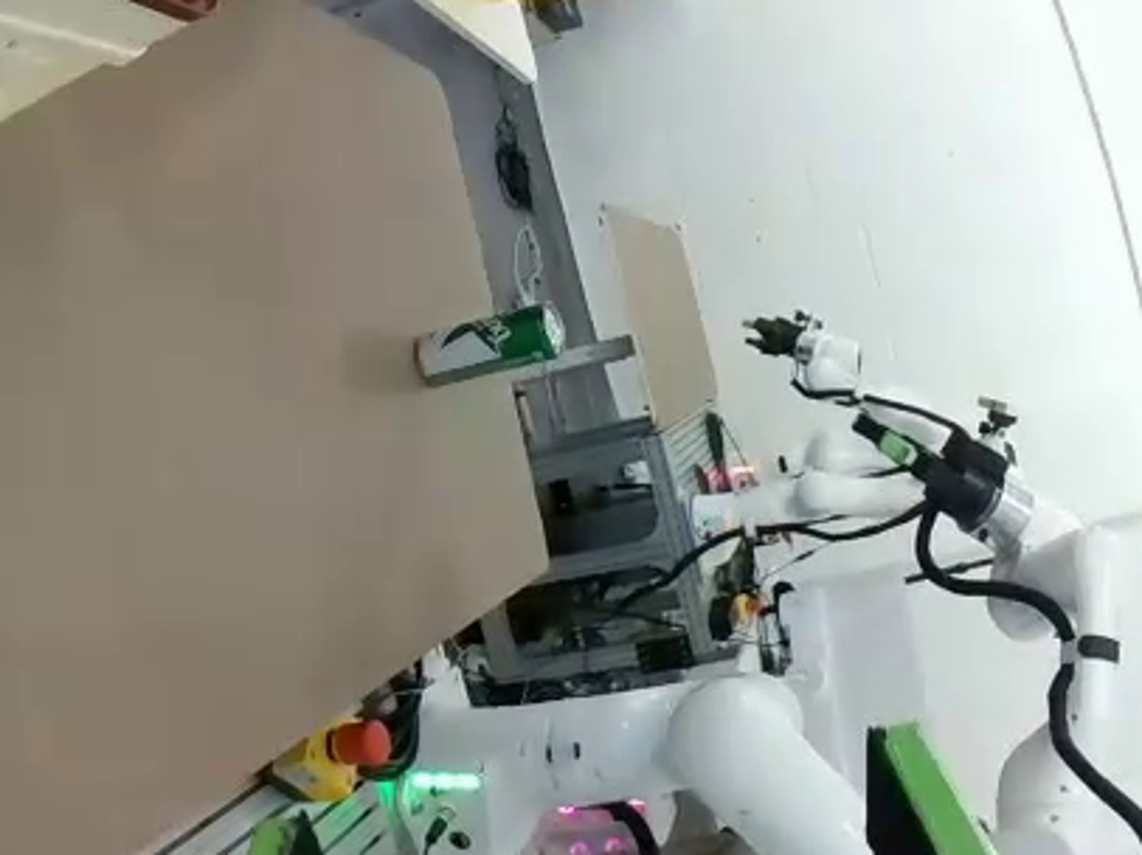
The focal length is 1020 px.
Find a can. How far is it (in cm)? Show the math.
Pixel: (516, 338)
Edge pixels: (417, 363), (564, 327)
Size in pixels = sqrt((564 - 417)^2 + (363 - 327)^2) = 151 px
Real size: about 14.3 cm
Depth = focal length * real size / size in pixels = 1020 * 14.3 / 151 = 96.6 cm
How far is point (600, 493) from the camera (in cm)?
303.9
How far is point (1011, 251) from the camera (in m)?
3.87
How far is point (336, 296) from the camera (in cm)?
81.3
